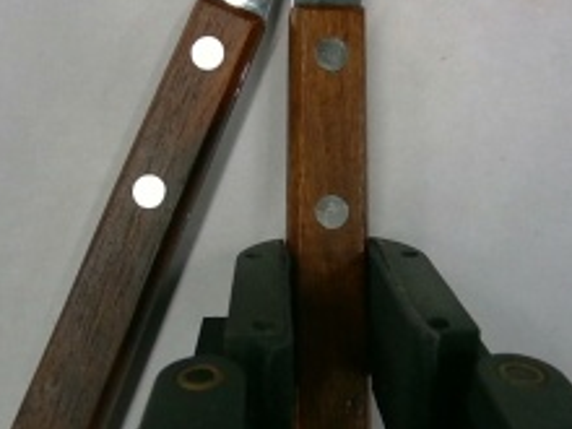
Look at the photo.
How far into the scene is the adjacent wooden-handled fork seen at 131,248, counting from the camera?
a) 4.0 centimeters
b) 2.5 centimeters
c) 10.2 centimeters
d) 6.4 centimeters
c) 10.2 centimeters
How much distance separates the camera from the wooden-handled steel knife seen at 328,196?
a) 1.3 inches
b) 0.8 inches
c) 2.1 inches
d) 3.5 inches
d) 3.5 inches
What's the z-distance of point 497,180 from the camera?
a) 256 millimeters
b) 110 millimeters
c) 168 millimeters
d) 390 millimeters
b) 110 millimeters
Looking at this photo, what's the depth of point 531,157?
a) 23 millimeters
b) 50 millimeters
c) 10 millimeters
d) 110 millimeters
d) 110 millimeters
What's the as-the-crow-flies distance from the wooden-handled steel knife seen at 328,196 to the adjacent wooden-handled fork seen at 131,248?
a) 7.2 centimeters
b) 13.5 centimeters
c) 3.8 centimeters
c) 3.8 centimeters
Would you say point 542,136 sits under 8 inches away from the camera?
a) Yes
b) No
a) Yes
